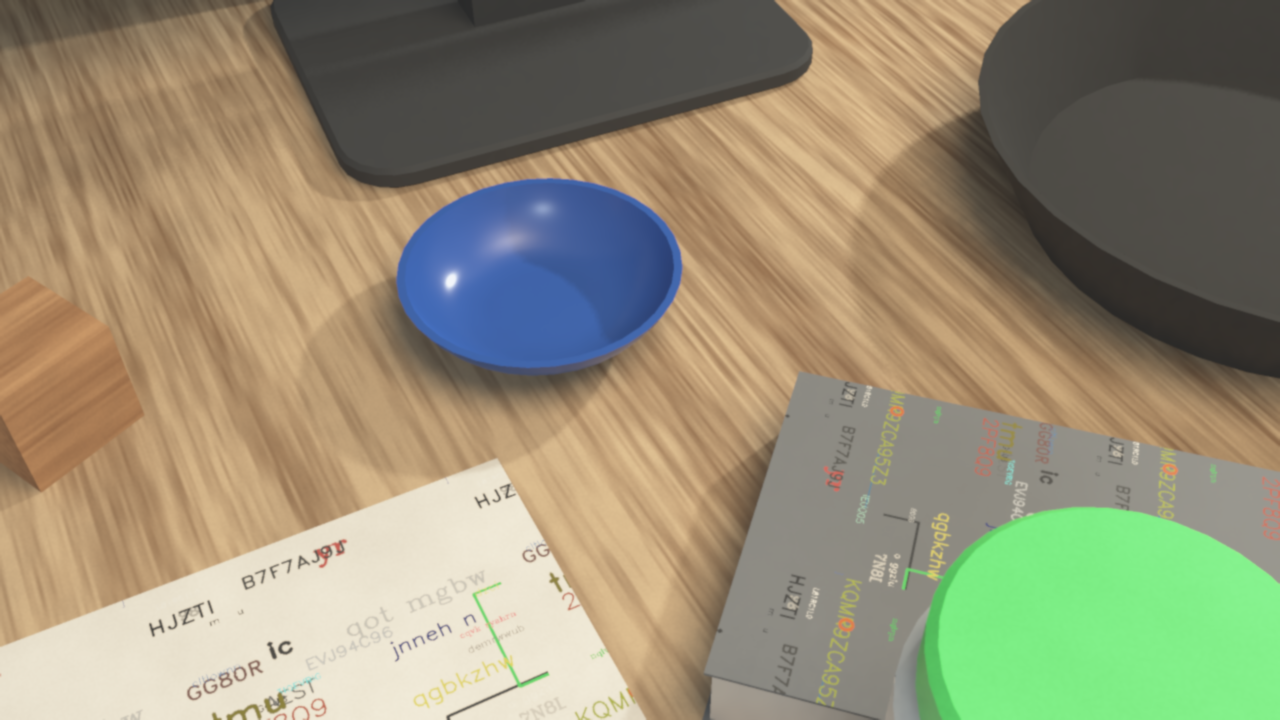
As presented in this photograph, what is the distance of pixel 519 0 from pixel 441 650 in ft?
1.10

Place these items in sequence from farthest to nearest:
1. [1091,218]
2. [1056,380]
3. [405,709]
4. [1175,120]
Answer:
[1175,120], [1091,218], [1056,380], [405,709]

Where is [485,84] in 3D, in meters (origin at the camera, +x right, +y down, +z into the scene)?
(-0.067, -0.120, 0.581)

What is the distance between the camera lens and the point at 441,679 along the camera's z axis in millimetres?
384

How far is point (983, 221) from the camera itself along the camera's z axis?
527mm

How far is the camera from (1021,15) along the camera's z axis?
55.0 cm

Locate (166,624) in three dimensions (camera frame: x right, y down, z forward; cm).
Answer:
(-14.1, 7.9, 39.9)

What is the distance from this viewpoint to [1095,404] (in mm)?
458

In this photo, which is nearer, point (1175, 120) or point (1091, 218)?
point (1091, 218)

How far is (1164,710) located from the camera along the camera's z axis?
8.31 inches

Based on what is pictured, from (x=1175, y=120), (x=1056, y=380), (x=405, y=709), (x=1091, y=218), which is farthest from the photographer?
(x=1175, y=120)

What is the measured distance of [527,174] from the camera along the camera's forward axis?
0.55 metres

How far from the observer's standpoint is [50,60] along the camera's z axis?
61.6 centimetres

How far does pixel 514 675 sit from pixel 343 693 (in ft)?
0.16

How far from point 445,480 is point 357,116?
20.0 centimetres

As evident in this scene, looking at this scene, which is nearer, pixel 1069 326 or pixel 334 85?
pixel 1069 326

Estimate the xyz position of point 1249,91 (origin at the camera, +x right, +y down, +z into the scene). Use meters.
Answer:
(0.265, -0.117, 0.581)

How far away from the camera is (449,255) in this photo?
49.6cm

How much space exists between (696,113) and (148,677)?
0.33 metres

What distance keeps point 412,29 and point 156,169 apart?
133mm

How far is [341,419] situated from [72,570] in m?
0.10

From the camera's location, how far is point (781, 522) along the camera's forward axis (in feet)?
1.28
